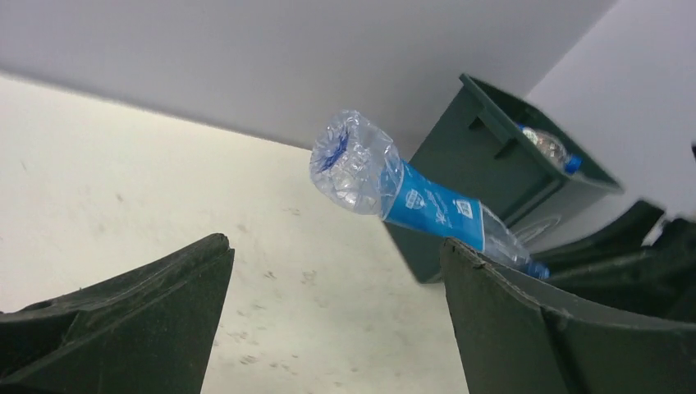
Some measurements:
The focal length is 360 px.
How far away from the viewer does point (484, 263) sit?
Its depth is about 10.7 centimetres.
Say how far point (586, 271) is from point (156, 181).
My estimate is 55.8 centimetres.
camera to point (571, 359) distance pls
Estimated at 6.2 centimetres.
i need the depth for point (586, 271)
The camera is 23.1 centimetres from point (586, 271).
At what distance from the camera does point (529, 198) appear?
53.6 centimetres.
How far does the camera sit from point (107, 120)?
Its depth is about 57.7 centimetres.
